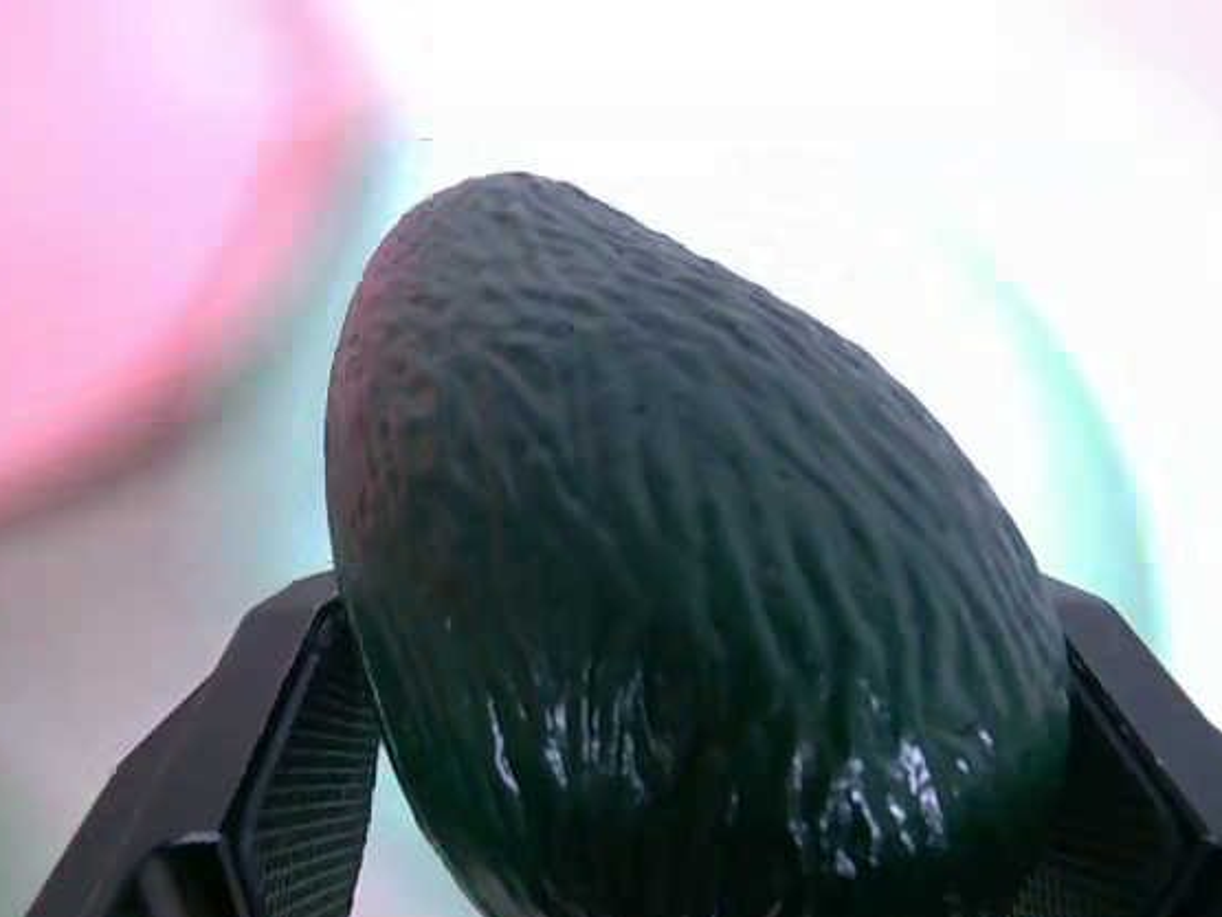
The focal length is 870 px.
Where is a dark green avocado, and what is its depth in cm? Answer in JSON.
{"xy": [684, 619], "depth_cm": 5.5}
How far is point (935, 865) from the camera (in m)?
0.057
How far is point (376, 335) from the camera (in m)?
0.078
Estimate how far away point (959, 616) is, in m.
0.060
